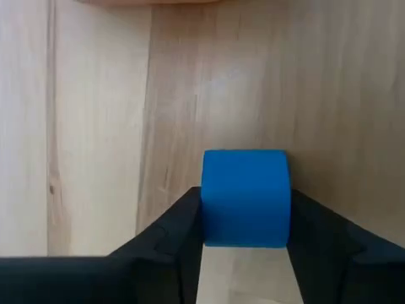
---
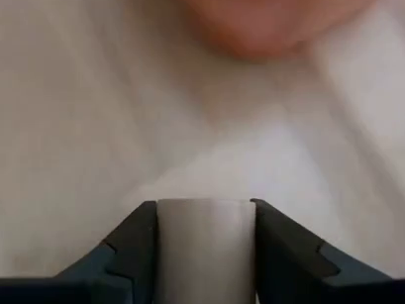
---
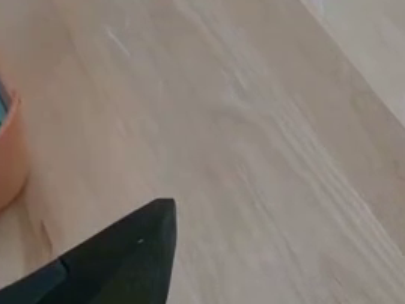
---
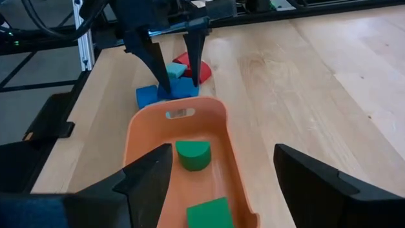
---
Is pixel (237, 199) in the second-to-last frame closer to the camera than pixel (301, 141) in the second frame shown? nope
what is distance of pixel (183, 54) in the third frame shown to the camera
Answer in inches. about 10.9 inches
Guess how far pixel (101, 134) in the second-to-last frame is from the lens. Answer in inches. about 9.8 inches
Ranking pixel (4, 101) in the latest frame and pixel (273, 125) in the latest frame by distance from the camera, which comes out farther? pixel (4, 101) in the latest frame
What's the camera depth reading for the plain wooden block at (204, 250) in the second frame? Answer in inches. about 3.2 inches
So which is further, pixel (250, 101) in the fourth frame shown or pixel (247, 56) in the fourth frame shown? pixel (247, 56) in the fourth frame shown
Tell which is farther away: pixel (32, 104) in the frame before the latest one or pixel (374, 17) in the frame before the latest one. pixel (374, 17) in the frame before the latest one
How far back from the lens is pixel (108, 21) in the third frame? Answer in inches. about 11.3 inches
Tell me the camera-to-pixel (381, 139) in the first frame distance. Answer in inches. about 3.7 inches
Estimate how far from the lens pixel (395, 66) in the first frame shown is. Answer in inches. about 3.6 inches
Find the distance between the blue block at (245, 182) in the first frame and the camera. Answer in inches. about 3.6 inches
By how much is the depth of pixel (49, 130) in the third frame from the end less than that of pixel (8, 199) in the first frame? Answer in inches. 0.8 inches
